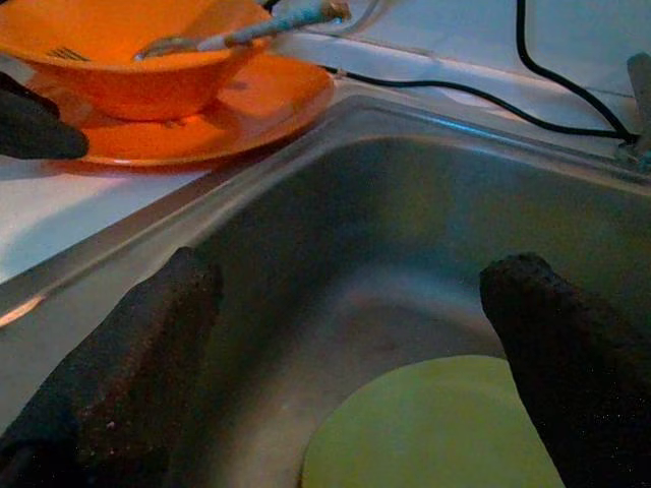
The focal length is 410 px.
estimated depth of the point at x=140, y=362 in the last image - 6.3 centimeters
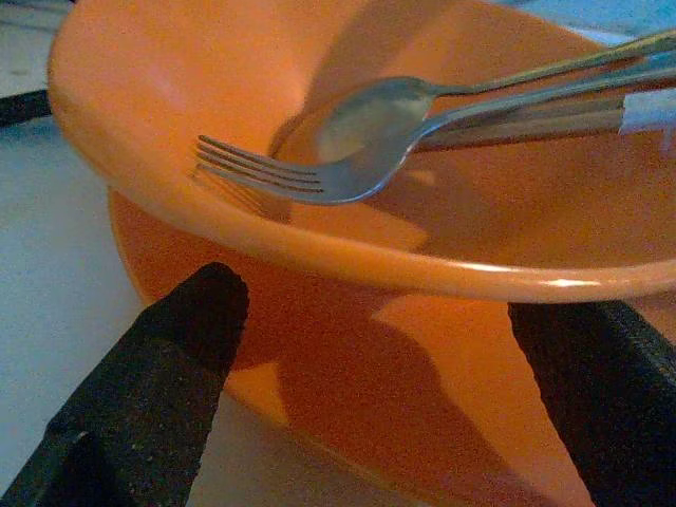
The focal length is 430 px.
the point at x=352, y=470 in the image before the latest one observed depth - 27.2 centimeters
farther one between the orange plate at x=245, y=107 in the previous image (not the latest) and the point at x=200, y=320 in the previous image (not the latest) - The orange plate at x=245, y=107 in the previous image (not the latest)
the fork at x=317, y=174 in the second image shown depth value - 12.7 centimeters
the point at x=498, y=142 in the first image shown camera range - 34.6 centimeters
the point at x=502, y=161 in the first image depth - 33.5 centimeters
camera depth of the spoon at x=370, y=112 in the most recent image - 14.4 centimeters
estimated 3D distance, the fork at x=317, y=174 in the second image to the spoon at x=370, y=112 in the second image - 3.4 centimeters
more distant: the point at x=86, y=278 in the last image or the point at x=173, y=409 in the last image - The point at x=86, y=278 in the last image
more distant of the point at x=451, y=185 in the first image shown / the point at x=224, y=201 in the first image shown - The point at x=451, y=185 in the first image shown
